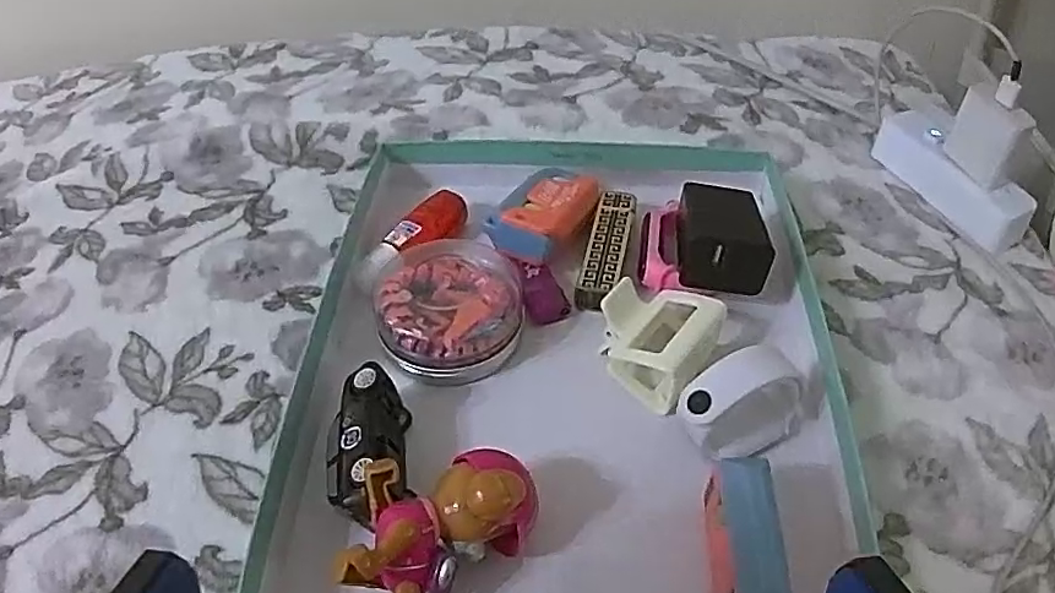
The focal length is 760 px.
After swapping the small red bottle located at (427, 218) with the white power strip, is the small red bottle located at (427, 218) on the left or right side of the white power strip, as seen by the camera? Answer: right
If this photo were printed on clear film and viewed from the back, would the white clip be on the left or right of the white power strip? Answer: right
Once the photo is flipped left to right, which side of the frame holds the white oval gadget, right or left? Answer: left
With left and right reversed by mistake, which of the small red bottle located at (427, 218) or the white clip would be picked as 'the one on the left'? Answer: the white clip
